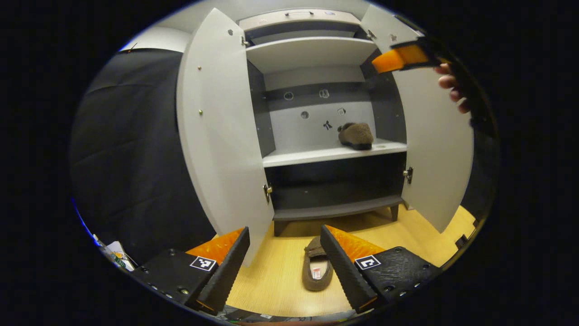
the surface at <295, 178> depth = 0.658 m
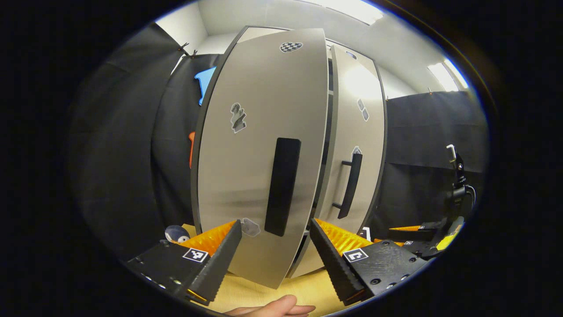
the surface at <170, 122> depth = 0.667 m
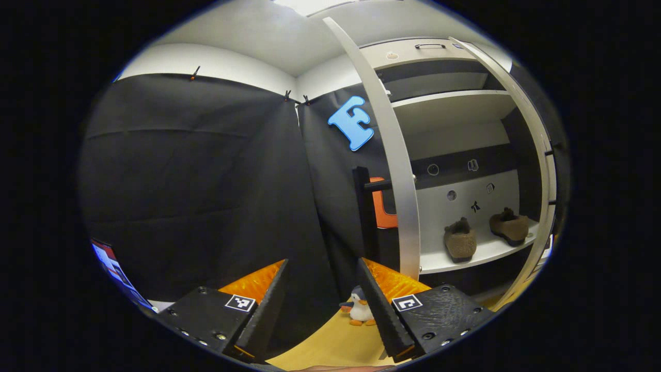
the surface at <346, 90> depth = 0.971 m
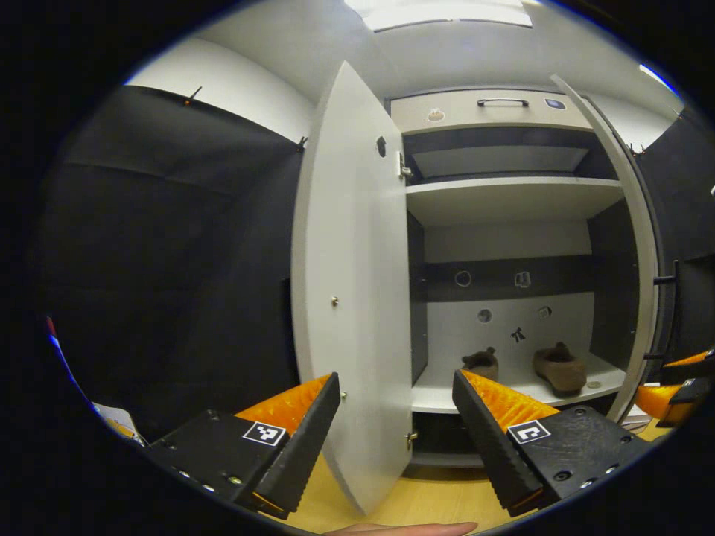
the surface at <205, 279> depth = 0.623 m
